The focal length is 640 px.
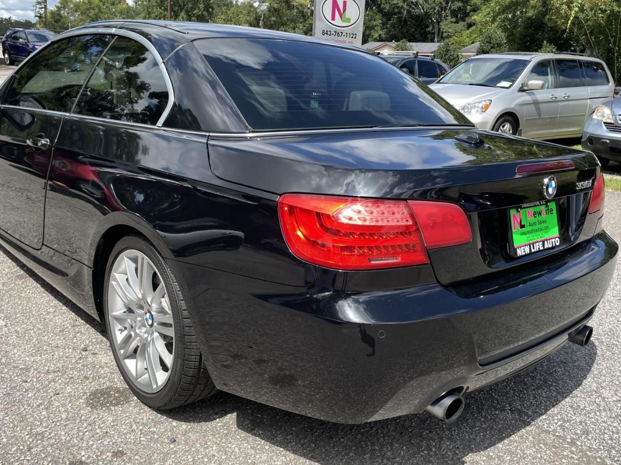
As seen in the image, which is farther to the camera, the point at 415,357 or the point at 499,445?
the point at 499,445

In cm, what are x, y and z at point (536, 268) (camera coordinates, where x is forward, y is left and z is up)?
(241, -86, -14)

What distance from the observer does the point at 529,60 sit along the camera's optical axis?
10.9 m

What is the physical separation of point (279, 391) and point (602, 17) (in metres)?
17.3

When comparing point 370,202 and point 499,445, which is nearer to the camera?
point 370,202

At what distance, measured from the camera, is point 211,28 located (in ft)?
10.2

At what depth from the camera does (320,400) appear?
207 cm

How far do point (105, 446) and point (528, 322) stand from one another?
5.41ft

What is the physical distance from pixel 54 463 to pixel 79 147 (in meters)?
1.38

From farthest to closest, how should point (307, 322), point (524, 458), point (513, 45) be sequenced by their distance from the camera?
point (513, 45)
point (524, 458)
point (307, 322)

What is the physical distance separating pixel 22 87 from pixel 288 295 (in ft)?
9.06

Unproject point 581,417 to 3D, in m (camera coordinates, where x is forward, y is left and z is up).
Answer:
(2.78, -1.19, -0.82)

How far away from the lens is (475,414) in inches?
108

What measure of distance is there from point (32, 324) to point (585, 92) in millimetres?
11047

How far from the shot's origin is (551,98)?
10.9 m

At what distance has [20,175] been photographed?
3.46 metres

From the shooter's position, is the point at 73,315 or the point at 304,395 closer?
the point at 304,395

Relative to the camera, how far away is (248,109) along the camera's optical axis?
250 centimetres

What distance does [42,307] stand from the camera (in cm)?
367

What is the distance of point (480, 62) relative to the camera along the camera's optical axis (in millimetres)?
11340

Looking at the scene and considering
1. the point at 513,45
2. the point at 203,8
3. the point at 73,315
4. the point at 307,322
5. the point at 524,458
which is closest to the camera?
the point at 307,322

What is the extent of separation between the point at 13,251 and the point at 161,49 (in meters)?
1.73

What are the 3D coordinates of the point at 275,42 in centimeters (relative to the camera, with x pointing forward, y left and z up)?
(310, 17, 93)
